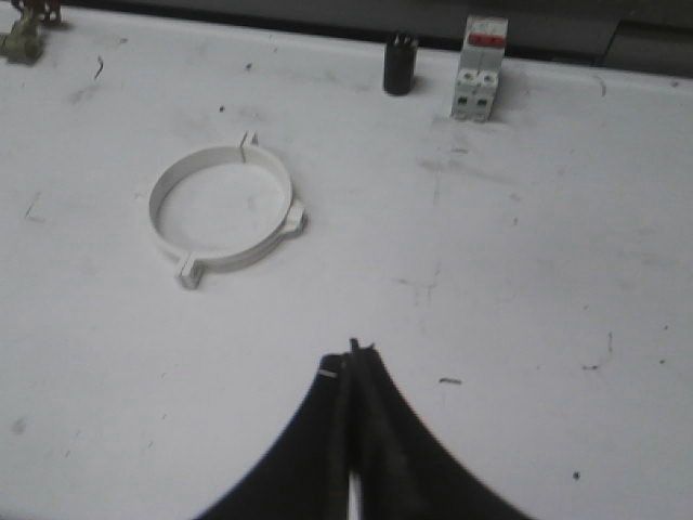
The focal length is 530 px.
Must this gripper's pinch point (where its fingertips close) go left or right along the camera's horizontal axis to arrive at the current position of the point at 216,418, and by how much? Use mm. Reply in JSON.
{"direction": "left", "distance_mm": 88}

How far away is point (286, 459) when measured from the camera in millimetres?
74

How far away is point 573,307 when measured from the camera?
399 mm

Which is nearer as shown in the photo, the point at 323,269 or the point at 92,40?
the point at 323,269

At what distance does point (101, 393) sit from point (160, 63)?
354 mm

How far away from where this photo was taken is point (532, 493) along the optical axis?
330 mm

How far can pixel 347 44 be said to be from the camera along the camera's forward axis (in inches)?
22.49

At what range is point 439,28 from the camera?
55.4cm

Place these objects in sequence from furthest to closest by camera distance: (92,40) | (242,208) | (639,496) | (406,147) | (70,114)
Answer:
(92,40)
(70,114)
(406,147)
(242,208)
(639,496)

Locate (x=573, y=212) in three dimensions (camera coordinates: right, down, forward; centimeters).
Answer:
(19.2, -2.9, 44.6)

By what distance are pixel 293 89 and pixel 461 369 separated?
0.324 m

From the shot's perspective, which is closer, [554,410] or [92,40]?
[554,410]

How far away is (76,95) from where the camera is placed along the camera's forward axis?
1.775 ft

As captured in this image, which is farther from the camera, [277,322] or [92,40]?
[92,40]

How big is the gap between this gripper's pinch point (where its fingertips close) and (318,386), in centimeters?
2.2

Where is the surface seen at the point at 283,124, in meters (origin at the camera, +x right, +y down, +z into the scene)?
(-0.058, -0.119, 0.513)

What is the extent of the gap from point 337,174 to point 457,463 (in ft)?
1.360

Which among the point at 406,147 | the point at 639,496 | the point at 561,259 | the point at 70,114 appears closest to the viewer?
the point at 639,496

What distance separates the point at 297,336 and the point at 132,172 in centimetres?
22.4

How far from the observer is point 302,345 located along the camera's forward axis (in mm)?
388

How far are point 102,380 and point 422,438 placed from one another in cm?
35.4

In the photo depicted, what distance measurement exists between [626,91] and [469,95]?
167mm

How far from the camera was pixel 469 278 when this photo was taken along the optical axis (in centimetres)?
41.4

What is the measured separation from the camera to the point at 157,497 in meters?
0.333

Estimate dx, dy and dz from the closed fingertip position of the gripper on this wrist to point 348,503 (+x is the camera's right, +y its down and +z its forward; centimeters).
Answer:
(-0.2, 0.2, -4.6)

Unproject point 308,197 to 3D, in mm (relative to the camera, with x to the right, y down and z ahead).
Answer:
(-31, -43, 464)

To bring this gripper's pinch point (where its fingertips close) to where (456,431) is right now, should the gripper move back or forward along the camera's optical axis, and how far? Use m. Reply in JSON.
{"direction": "forward", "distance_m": 0.235}
